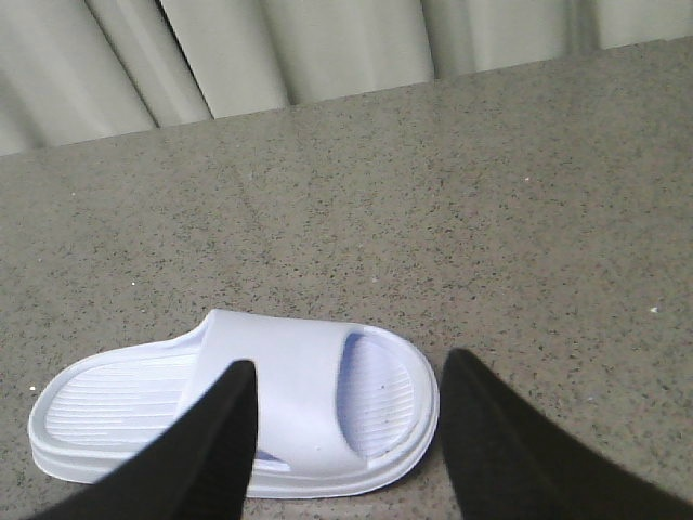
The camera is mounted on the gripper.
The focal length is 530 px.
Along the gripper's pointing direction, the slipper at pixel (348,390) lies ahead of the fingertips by 0.138 m.
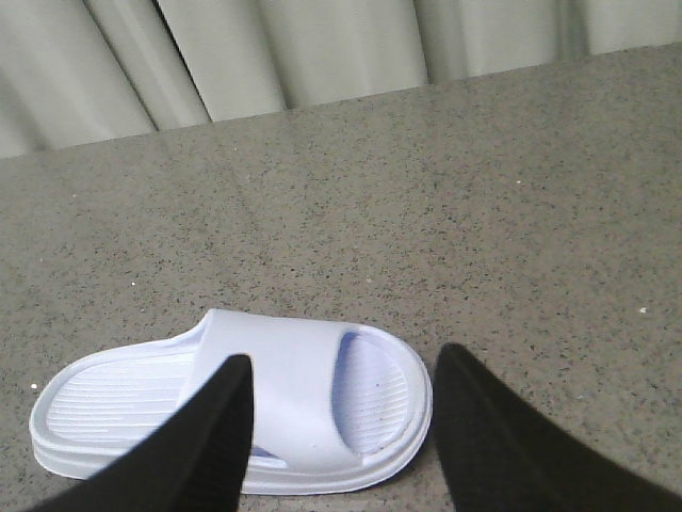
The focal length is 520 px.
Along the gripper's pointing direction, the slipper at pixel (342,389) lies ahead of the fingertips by 0.138 m.
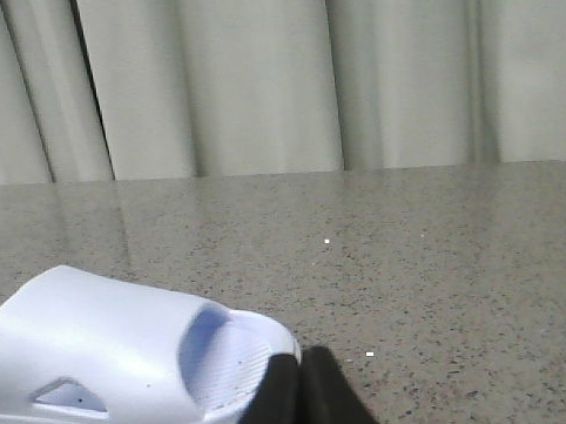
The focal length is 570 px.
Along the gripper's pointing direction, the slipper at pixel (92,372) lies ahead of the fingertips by 0.096 m.
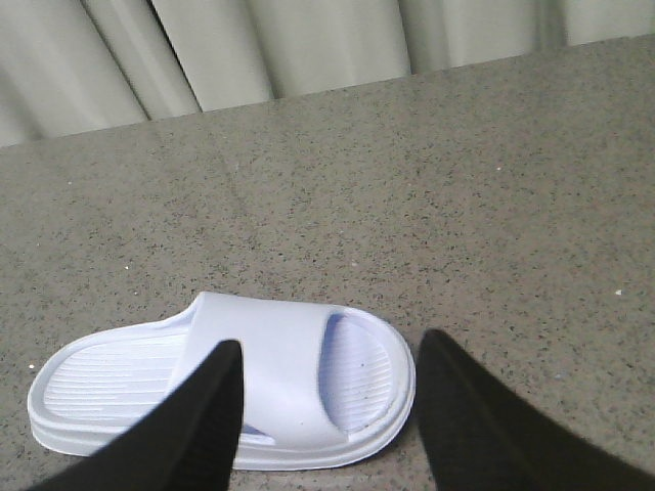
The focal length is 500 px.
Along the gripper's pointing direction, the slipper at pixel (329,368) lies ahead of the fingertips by 0.138 m.
